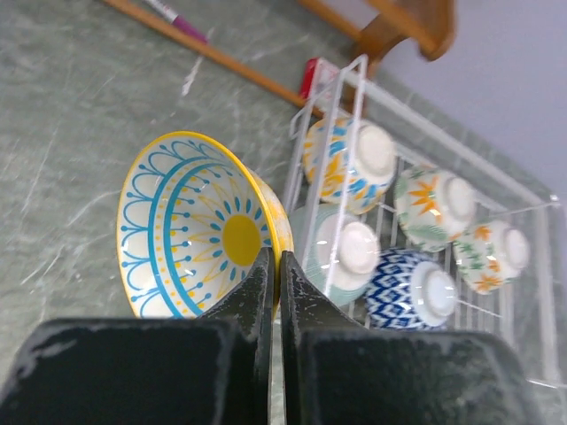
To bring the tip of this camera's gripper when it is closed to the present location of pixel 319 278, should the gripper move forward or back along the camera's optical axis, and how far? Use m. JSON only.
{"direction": "forward", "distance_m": 0.166}

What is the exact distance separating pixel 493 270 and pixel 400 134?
24.5cm

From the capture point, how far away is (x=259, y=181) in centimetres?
15.8

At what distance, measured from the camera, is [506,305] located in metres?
0.594

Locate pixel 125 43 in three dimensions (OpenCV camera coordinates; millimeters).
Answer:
(-165, -179, 360)

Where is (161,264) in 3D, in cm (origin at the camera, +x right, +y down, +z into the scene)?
(-7.3, 3.0, 20.9)

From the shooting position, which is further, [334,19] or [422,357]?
[334,19]

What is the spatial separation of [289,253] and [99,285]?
0.773 ft

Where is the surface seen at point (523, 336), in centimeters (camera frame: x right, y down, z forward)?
(42.7, 21.5, 60.9)

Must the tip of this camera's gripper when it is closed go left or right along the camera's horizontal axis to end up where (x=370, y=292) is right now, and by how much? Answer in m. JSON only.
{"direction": "right", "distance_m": 0.094}

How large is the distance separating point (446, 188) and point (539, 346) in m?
0.436

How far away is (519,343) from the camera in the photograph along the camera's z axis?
597 millimetres

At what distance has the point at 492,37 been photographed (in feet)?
1.607

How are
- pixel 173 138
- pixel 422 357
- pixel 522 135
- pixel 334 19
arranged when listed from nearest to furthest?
pixel 422 357 < pixel 173 138 < pixel 334 19 < pixel 522 135

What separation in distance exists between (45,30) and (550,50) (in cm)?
62.9

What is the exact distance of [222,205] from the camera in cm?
20.6

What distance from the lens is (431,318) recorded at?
36.1 cm

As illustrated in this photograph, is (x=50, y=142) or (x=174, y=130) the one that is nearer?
(x=50, y=142)

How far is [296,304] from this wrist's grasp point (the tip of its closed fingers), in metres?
0.062

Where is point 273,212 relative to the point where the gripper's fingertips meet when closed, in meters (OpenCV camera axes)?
(-0.005, -0.020, 0.001)

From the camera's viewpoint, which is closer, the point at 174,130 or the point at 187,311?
the point at 187,311

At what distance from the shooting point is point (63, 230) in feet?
0.969

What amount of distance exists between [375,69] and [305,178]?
0.202m

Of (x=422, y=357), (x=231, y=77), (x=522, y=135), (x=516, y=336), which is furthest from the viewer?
(x=522, y=135)

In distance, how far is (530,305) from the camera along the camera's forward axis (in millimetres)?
643

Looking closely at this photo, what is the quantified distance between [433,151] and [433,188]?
0.200m

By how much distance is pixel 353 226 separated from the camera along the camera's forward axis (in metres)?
0.323
